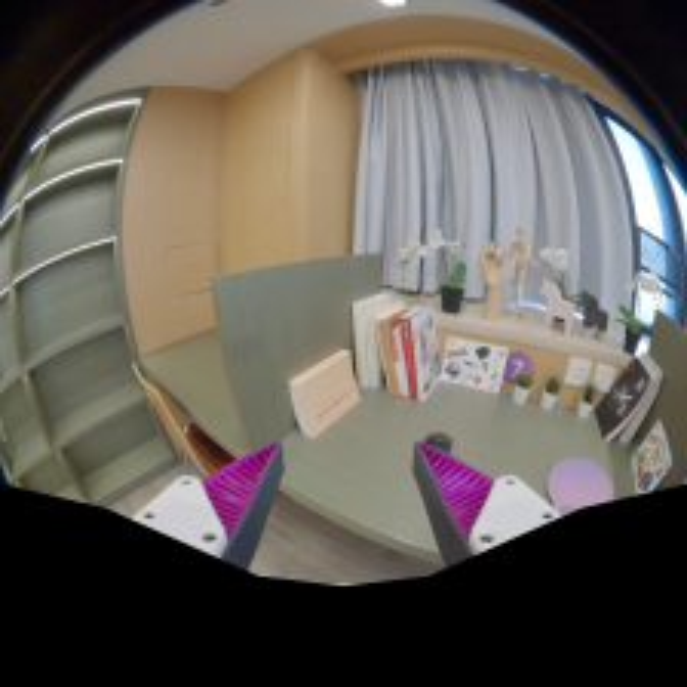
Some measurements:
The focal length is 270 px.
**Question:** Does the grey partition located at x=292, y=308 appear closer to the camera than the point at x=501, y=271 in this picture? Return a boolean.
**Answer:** True

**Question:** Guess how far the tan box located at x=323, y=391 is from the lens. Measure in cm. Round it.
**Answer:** 66cm

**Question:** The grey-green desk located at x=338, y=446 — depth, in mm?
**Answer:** 596mm

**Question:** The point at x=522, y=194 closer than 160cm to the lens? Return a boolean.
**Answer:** True

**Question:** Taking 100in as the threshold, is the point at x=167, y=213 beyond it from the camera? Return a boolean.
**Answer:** False

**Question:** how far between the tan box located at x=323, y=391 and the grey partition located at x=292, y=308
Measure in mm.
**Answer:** 222mm

